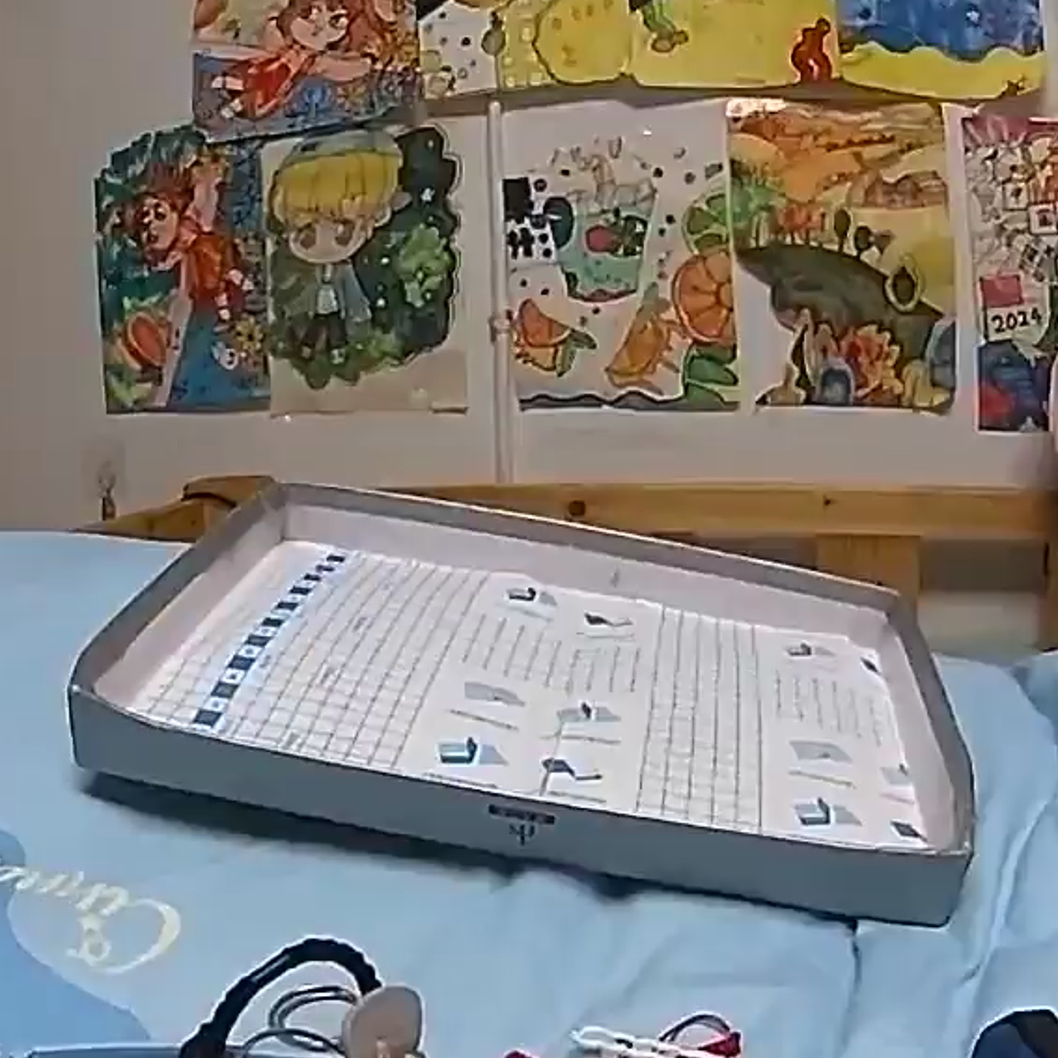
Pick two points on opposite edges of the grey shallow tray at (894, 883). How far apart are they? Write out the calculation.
Physical size ~ 37.5 cm
Edges: (119, 613), (969, 768)
Size in pixels = sqrt((969 - 119)**2 + (768 - 613)**2) = 864 px
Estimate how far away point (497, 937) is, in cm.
38.5
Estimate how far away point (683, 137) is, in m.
1.194
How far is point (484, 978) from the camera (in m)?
0.365
